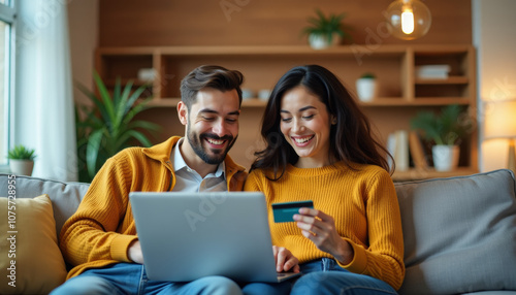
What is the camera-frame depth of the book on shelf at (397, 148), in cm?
391.2
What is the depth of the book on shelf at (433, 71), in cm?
393.8
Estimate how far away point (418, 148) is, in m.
3.904
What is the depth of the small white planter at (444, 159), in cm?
384.4
